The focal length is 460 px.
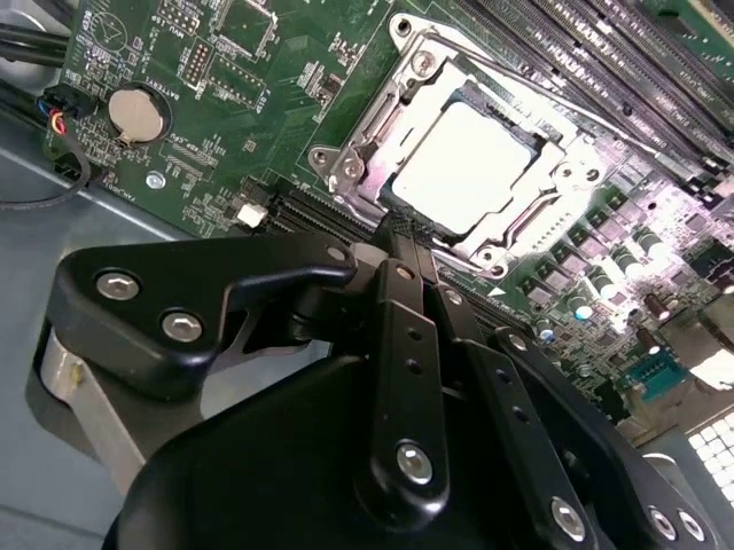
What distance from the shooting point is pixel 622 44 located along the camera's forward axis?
6.03 inches

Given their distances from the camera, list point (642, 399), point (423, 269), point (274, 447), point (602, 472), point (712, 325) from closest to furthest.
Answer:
point (274, 447) < point (602, 472) < point (423, 269) < point (712, 325) < point (642, 399)

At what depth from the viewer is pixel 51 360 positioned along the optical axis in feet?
0.244

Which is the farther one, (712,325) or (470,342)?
(712,325)

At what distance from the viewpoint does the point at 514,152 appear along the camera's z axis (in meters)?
0.169

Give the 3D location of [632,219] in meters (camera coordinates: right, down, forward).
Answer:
(0.109, -0.022, 0.184)

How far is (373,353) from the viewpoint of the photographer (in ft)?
0.283

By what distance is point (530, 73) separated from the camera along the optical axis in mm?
160

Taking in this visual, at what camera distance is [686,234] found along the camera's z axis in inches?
7.69

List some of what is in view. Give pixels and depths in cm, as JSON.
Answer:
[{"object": "coin battery", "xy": [135, 114], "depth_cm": 16.7}, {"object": "cpu", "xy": [466, 171], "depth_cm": 17.4}]

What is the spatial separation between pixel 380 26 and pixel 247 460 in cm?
14.6

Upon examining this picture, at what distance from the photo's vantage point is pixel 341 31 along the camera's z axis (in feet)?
0.512

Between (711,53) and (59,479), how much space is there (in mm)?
223

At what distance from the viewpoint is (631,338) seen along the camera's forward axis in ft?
0.750

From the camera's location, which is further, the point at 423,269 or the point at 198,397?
the point at 423,269

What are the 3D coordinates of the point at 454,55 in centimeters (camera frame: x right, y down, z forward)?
(3.1, -7.5, 15.5)

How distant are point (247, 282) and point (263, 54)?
108mm

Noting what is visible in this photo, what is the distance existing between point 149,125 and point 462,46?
117mm
